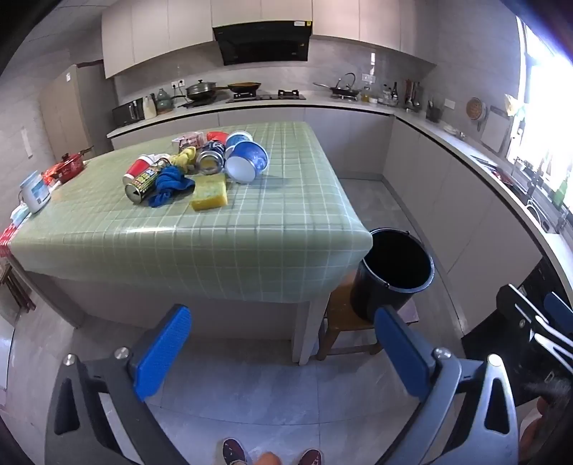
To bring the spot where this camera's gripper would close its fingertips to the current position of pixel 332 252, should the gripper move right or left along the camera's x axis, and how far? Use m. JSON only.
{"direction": "right", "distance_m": 0.083}

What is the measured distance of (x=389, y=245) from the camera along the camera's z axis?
63.2 cm

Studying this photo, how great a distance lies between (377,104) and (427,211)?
127.6 centimetres

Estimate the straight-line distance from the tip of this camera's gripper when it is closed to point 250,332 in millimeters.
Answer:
915

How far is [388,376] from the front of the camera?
0.841 metres

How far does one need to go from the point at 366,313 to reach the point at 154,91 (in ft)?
9.335

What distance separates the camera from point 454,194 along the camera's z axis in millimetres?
1009

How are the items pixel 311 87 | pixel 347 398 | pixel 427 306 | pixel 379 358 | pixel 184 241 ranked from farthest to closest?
pixel 311 87 → pixel 427 306 → pixel 379 358 → pixel 347 398 → pixel 184 241

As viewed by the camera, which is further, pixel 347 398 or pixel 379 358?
pixel 379 358

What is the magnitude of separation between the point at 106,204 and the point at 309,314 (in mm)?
593

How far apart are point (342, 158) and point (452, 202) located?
116.3cm

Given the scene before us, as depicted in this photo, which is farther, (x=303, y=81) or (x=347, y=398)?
(x=303, y=81)

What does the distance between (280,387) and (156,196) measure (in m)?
0.928

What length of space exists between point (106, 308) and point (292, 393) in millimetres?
1080

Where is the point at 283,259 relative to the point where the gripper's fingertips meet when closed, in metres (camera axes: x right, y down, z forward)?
(0.007, -0.011, 0.208)

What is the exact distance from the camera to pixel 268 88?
6.164 ft

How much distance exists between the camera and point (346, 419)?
71.9 cm

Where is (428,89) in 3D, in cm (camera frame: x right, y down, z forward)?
(159.6, -165.1, 147.0)

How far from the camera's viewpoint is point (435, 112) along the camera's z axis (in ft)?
4.754

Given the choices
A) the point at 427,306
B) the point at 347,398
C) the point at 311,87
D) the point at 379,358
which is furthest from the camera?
the point at 311,87

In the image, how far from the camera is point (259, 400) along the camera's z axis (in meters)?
0.813

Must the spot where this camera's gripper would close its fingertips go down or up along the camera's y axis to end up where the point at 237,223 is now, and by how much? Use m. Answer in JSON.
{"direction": "up", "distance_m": 0.068}

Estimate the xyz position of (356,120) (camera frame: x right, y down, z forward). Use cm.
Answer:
(69.4, -110.8, 164.7)

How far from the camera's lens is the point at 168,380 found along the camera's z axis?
84.4cm

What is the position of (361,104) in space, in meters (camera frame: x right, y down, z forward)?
(0.756, -1.280, 1.615)

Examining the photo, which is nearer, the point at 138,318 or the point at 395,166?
the point at 138,318

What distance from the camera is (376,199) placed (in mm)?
1867
